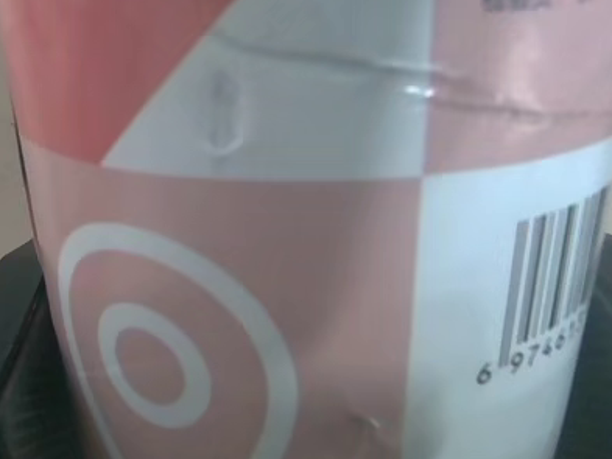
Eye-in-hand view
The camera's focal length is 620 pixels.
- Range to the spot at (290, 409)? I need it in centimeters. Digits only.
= 5.6
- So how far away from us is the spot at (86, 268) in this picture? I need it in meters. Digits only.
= 0.055
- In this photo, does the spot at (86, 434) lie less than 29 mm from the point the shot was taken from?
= Nope
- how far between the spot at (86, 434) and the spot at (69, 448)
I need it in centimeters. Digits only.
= 0.6
